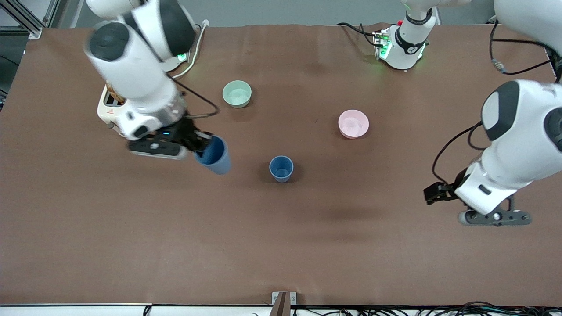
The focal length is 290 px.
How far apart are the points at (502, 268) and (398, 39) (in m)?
0.920
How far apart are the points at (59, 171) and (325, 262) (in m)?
1.081
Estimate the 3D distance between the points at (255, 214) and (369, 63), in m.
0.833
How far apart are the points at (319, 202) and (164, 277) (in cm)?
60.3
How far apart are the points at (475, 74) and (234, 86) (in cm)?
105.6
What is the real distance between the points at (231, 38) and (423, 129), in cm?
94.0
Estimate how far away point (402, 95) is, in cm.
123.0
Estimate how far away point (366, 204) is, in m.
1.070
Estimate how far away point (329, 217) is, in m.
1.058
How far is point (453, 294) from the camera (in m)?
0.957
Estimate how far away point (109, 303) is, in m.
0.974
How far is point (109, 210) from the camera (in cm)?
108.3
